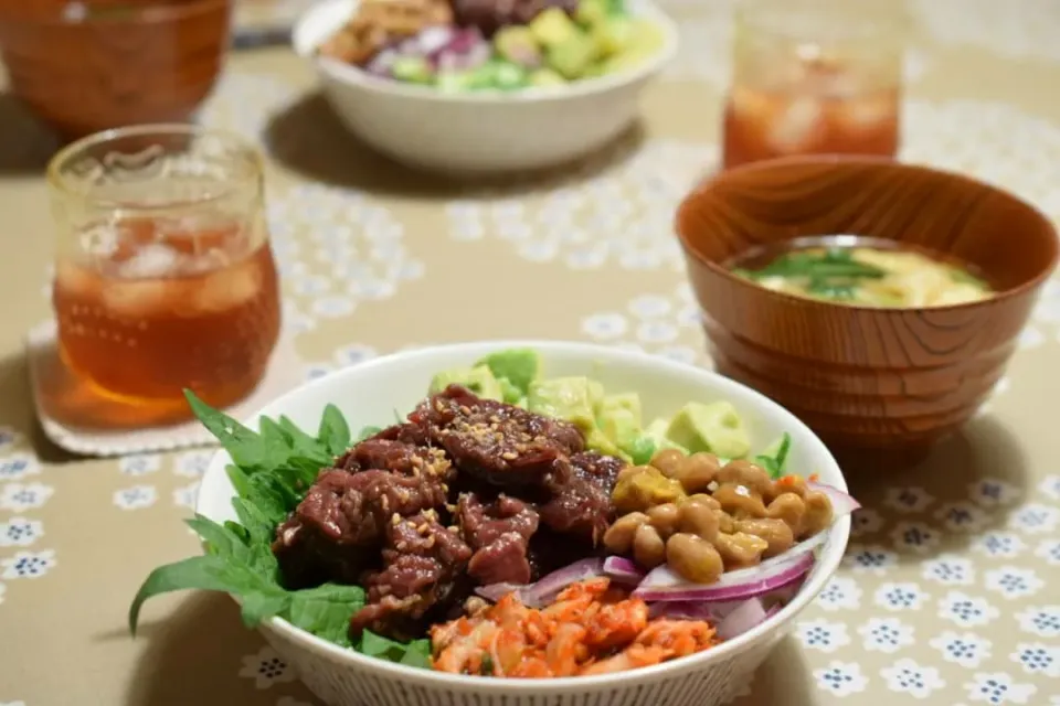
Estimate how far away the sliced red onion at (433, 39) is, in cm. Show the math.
Opposite edges: (415, 49), (453, 26)
Physical size: about 2.0 cm
Size in pixels = sqrt((453 - 415)^2 + (49 - 26)^2) = 44 px
Focal length: about 1920 px
Distance from the camera = focal length * physical size / size in pixels = 1920 * 2.0 / 44 = 87.3 cm
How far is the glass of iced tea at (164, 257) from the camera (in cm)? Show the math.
Opposite edges: (160, 124), (160, 424)
Physical size: about 10.4 cm
Size in pixels = 424 - 124 = 300 px
Distance from the camera = focal length * physical size / size in pixels = 1920 * 10.4 / 300 = 66.6 cm
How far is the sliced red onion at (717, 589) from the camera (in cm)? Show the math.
Opposite edges: (635, 589), (810, 569)
Physical size: about 4.9 cm
Size in pixels = sqrt((810 - 635)^2 + (589 - 569)^2) = 176 px
Distance from the camera = focal length * physical size / size in pixels = 1920 * 4.9 / 176 = 53.5 cm
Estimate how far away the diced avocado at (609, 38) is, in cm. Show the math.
Opposite edges: (590, 35), (634, 35)
Physical size: about 2.0 cm
Size in pixels = 634 - 590 = 44 px
Distance from the camera = focal length * physical size / size in pixels = 1920 * 2.0 / 44 = 87.3 cm
